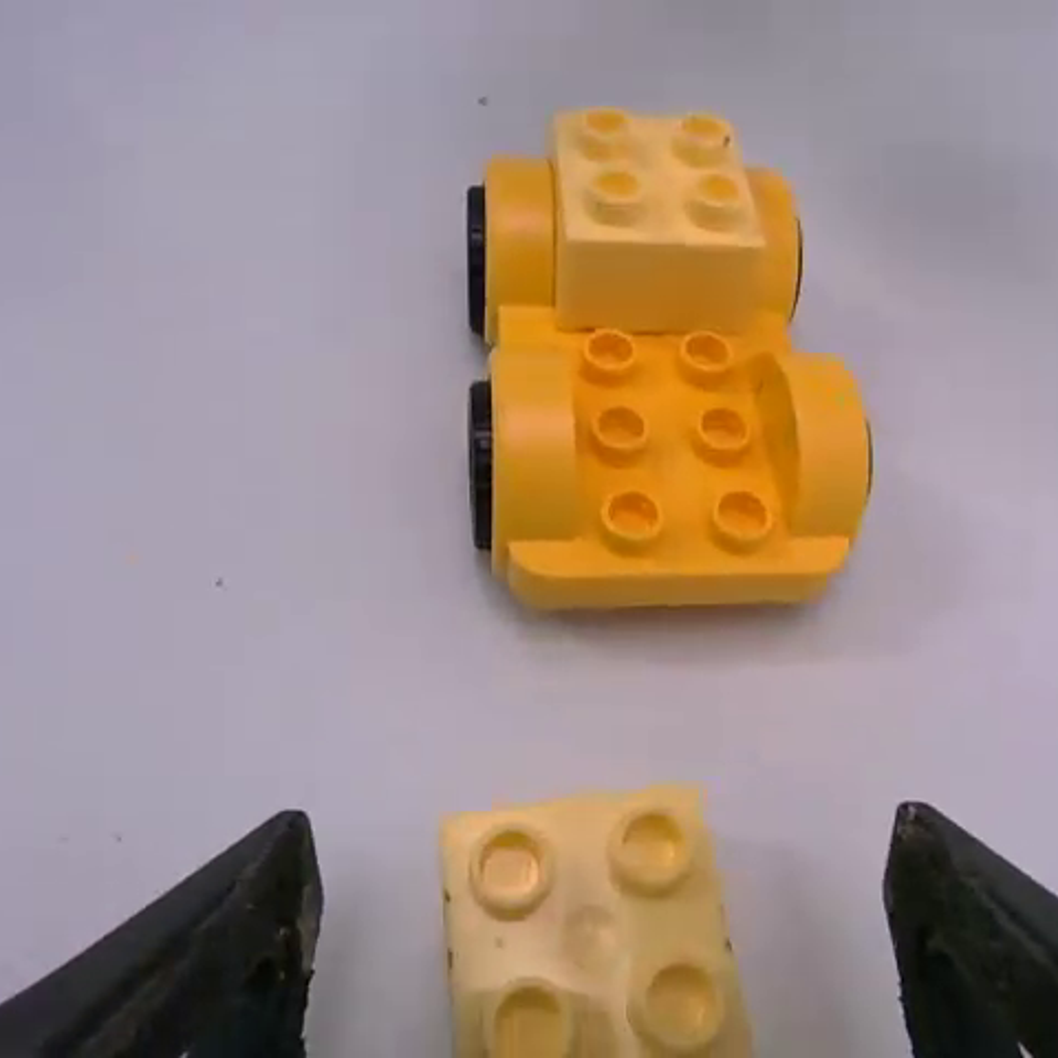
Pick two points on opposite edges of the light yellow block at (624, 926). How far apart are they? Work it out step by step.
Real size ≈ 3.1 cm
Edge pixels: (448, 939), (723, 920)
Apparent size = √((723 - 448)² + (939 - 920)²) = 276 px
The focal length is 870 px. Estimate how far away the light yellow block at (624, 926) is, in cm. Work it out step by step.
Distance from the camera = focal length · real size / apparent size = 870 · 3.1 / 276 = 9.8 cm
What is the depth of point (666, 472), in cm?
13.4
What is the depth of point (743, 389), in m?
0.143
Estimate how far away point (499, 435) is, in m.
0.121
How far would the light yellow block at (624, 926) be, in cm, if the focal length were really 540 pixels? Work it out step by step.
Distance from the camera = focal length · real size / apparent size = 540 · 3.1 / 276 = 6.1 cm
